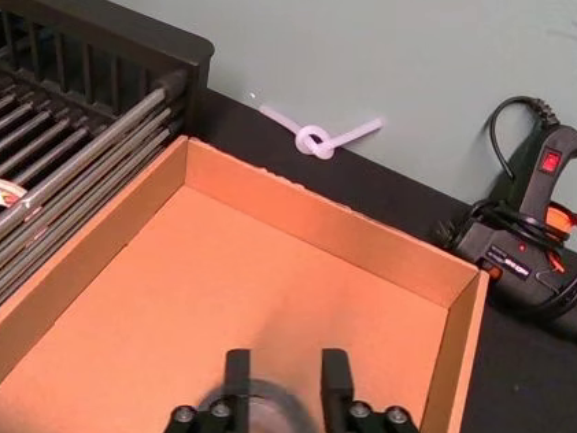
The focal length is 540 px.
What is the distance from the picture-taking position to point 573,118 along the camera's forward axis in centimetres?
33.4

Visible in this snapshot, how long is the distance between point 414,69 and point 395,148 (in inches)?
2.58

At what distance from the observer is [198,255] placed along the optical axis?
0.323 meters

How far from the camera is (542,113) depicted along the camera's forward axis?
0.333 meters

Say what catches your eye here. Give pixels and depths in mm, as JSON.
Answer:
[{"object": "roll", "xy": [273, 414], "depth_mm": 262}]

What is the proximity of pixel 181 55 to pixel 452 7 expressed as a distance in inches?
6.51

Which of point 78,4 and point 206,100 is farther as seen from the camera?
point 206,100

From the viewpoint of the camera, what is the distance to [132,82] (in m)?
0.356

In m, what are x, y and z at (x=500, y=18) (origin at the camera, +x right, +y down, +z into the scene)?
(0.124, -0.116, 0.317)

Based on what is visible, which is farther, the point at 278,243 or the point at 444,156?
the point at 444,156

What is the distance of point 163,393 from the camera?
0.260m

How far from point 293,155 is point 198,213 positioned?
0.098 metres

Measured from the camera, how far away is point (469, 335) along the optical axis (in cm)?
27.4

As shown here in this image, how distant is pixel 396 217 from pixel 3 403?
0.263m

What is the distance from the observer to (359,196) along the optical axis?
1.277 feet

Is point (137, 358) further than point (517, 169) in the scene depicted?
No

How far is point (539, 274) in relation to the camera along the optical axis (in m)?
0.320

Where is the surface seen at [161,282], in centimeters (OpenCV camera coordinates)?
(-7.2, 3.8, 30.5)
